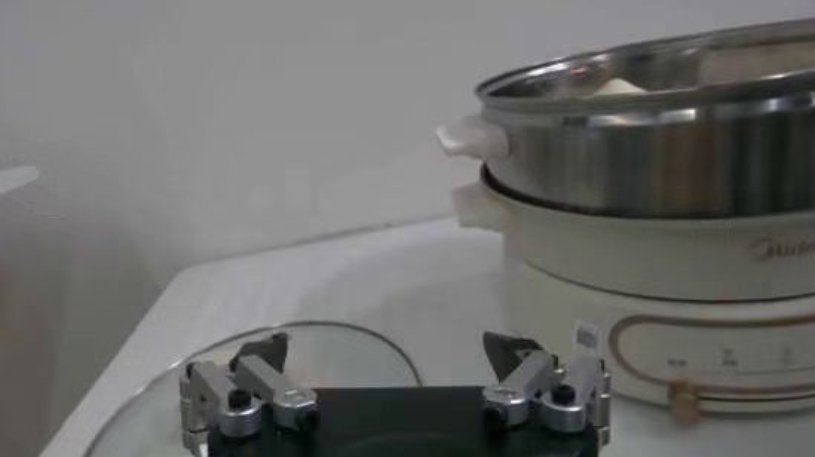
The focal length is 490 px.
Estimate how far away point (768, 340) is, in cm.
28.1
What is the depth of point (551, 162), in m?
0.312
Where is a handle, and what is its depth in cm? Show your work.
Location: (472, 138)
Edge pixels: (437, 137), (506, 137)
Size in pixels = 506 - 437 = 69 px
True size ~ 5.3 cm
Depth = focal length * true size / size in pixels = 490 * 5.3 / 69 = 37.6 cm
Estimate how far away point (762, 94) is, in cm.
23.7
